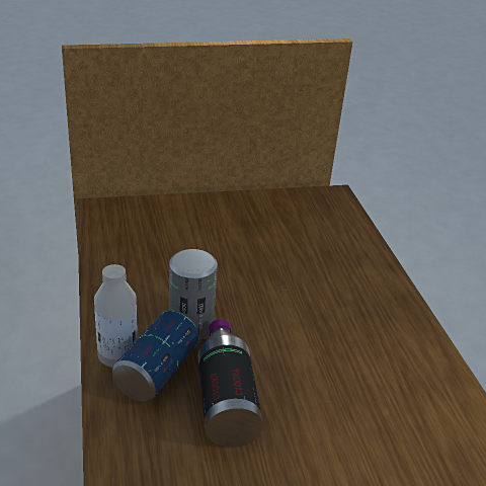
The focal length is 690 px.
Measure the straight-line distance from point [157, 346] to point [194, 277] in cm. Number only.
11
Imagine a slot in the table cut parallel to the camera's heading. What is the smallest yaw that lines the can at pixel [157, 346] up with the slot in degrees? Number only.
23
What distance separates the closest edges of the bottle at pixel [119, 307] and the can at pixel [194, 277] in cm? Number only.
6
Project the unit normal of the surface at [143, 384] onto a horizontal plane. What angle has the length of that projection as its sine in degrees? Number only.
89
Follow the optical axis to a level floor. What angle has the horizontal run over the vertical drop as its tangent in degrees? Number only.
56
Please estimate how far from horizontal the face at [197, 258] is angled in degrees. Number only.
0
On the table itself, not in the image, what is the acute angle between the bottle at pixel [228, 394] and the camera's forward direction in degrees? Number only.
10
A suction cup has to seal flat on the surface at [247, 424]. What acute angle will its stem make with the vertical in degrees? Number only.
90
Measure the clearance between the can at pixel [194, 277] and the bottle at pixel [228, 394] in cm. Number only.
1
